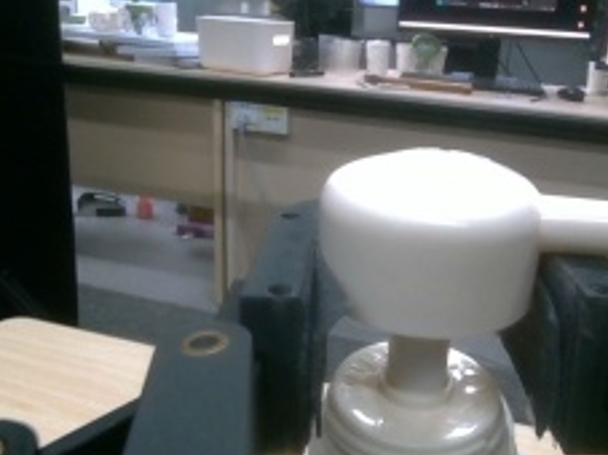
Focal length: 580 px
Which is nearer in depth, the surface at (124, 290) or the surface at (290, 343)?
The surface at (290, 343)
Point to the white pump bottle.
(427, 287)
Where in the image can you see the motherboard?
Can't see any motherboard
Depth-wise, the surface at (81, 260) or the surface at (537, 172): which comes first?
The surface at (537, 172)
